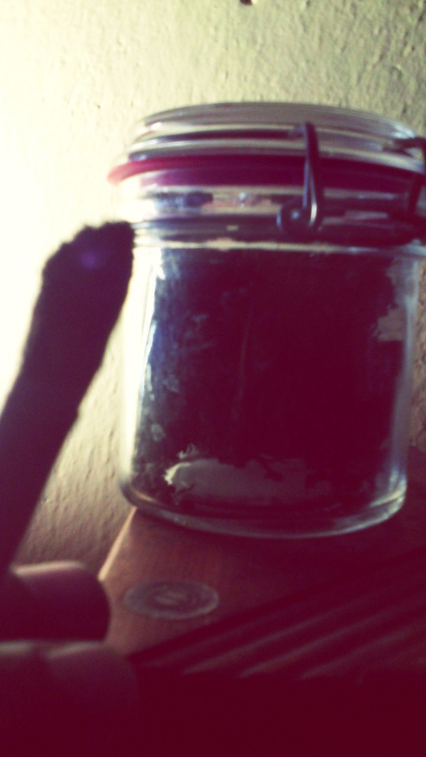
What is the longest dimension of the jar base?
My estimate is 0.087 m.
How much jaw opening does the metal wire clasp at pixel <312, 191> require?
Something like 0.011 m.
